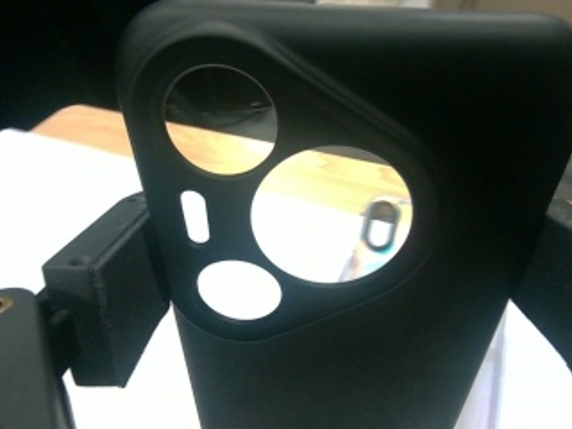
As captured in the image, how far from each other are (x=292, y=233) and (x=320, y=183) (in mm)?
95

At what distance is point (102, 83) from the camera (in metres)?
1.45

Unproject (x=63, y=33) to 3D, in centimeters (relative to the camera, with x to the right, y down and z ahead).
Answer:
(-70.7, -57.8, 126.6)

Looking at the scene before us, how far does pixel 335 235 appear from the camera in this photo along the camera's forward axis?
0.36m

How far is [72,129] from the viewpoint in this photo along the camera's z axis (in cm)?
59.2

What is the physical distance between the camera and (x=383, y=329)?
0.298 ft

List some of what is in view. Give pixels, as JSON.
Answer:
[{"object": "black phone case", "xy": [376, 269]}]

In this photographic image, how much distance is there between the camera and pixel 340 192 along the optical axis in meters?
0.43

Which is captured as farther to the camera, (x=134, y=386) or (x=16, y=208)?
(x=16, y=208)

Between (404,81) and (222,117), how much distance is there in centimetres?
164.7

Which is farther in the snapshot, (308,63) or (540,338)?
(540,338)

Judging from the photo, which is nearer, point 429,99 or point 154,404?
point 429,99

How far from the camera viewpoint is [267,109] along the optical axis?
172.9cm

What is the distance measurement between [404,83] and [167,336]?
0.30 m

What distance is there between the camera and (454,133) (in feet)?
0.23

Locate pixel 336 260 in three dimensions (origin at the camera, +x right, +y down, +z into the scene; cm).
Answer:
(4.5, 4.0, 34.1)

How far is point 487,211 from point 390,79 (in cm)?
3.4

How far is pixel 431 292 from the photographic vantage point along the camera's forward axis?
0.09m
